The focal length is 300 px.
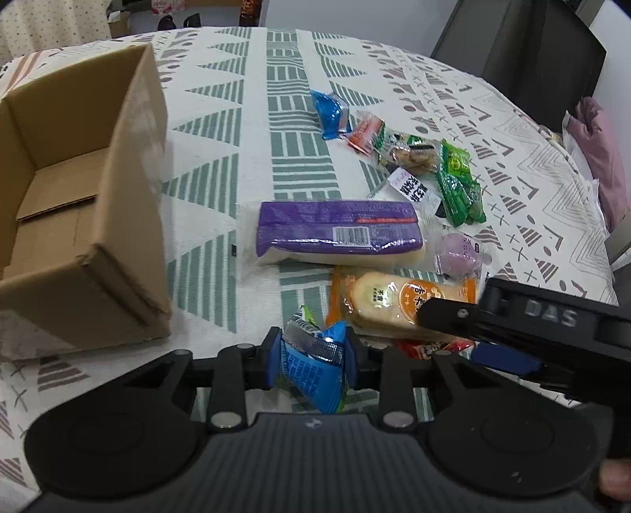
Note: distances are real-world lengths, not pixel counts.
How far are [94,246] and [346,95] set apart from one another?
0.350 meters

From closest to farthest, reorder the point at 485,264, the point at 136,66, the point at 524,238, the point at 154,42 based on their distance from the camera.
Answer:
1. the point at 136,66
2. the point at 485,264
3. the point at 524,238
4. the point at 154,42

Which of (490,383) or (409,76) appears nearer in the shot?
(490,383)

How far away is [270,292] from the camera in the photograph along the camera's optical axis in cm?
18.4

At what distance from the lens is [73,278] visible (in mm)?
68

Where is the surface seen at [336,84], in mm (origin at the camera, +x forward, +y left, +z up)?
(338, -33, 239)

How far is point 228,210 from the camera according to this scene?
207mm

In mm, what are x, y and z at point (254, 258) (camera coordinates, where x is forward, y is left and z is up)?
(193, 38, 4)

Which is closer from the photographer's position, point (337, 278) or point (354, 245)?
point (354, 245)

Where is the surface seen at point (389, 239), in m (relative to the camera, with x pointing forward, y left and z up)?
(0.172, -0.046, 0.015)

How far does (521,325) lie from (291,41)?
523 millimetres

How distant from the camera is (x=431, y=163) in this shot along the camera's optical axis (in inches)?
9.85

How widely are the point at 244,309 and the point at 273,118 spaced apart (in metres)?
0.205

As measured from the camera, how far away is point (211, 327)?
165 mm

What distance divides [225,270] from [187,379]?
0.109m

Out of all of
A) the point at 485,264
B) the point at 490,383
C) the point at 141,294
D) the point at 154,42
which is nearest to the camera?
the point at 490,383

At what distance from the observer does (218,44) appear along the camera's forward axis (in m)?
0.362

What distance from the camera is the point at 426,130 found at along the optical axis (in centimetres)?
32.5

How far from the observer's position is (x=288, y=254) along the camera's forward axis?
17.7cm

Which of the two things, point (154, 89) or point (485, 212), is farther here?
point (485, 212)

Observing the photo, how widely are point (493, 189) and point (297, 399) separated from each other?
320 millimetres

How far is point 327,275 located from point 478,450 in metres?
0.158

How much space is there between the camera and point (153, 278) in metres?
0.118
